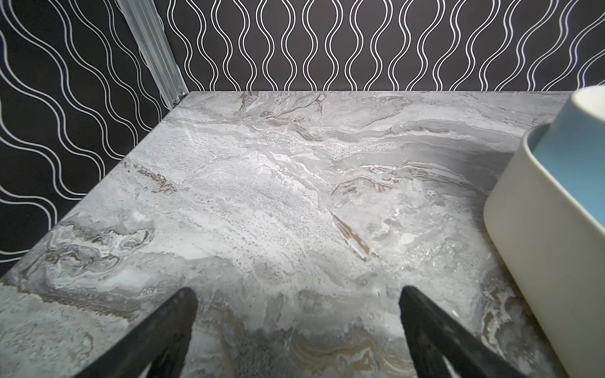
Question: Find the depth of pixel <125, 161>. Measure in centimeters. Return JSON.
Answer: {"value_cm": 27.6}

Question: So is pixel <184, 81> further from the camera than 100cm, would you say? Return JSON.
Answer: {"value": false}

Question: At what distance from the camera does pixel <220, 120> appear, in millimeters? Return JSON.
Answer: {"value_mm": 338}

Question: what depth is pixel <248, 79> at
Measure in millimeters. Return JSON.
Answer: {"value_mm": 435}

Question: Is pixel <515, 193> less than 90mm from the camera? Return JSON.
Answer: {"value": false}

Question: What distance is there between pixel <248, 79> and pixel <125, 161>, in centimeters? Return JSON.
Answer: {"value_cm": 26.9}

